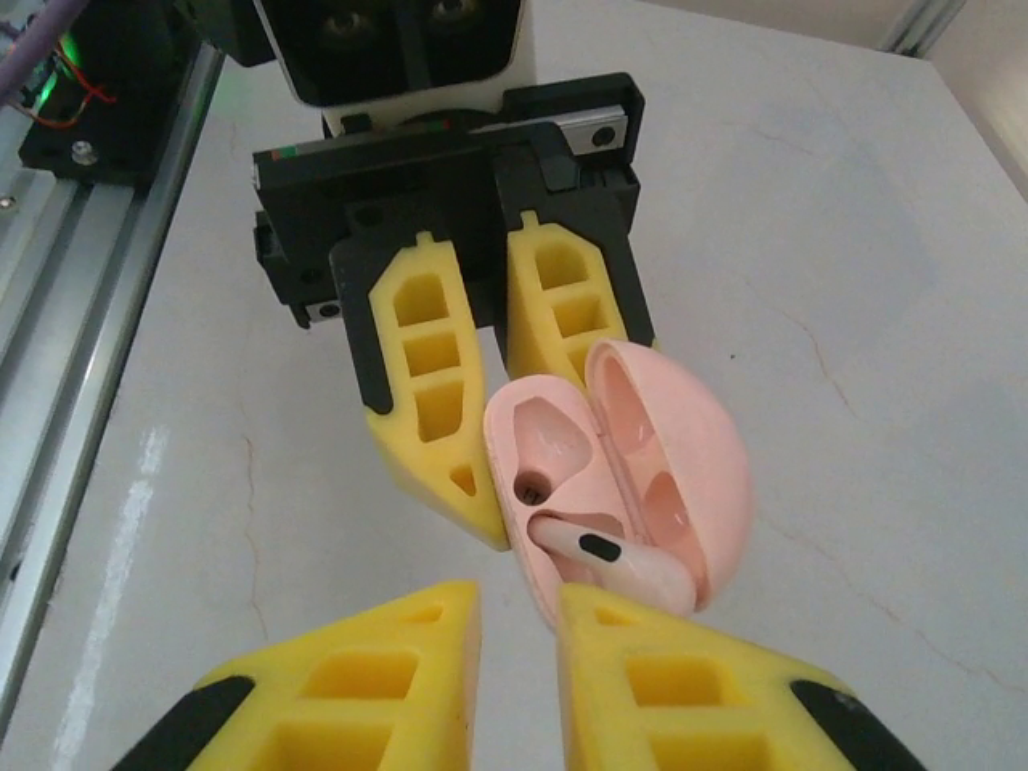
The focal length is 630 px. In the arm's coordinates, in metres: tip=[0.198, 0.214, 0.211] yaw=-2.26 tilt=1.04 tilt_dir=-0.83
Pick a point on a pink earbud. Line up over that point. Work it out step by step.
Pink earbud: at (644, 574)
Going straight down, the gripper lands at: (403, 716)
Gap right in the picture ≈ 0.016 m
Gap up in the picture ≈ 0.004 m
Picture right, in the arm's axes = (cos(yaw), sin(yaw)) = (cos(-2.26), sin(-2.26)) = (-0.636, -0.772)
Picture up, in the arm's axes = (-sin(yaw), cos(yaw)) = (0.772, -0.636)
Move = gap right × picture right + gap up × picture up = 0.016 × (-0.636, -0.772) + 0.004 × (0.772, -0.636) = (-0.007, -0.015) m
Goal = tip + move = (0.198, 0.214) + (-0.007, -0.015) = (0.191, 0.199) m
Length of the move = √((-0.007)² + (-0.015)²) = 0.017 m
Lined up before the move (within 0.02 m)? 0.017 < 0.02, so yes
